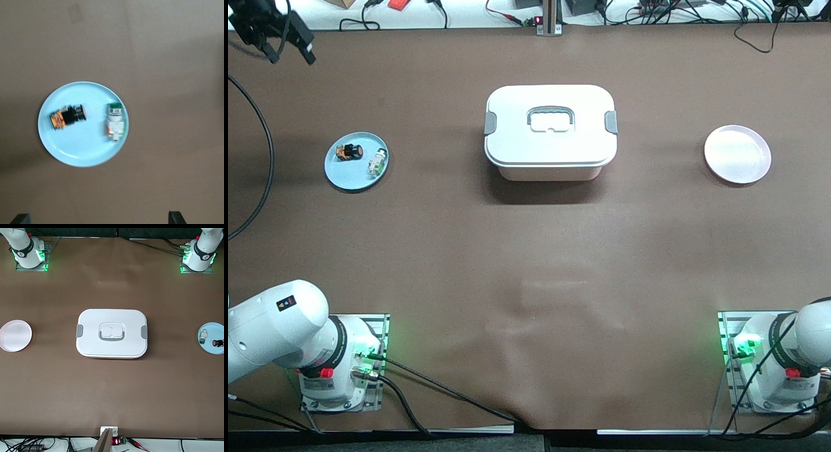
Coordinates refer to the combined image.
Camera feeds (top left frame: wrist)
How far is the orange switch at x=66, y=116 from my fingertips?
0.328 m

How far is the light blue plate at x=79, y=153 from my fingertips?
0.359 m

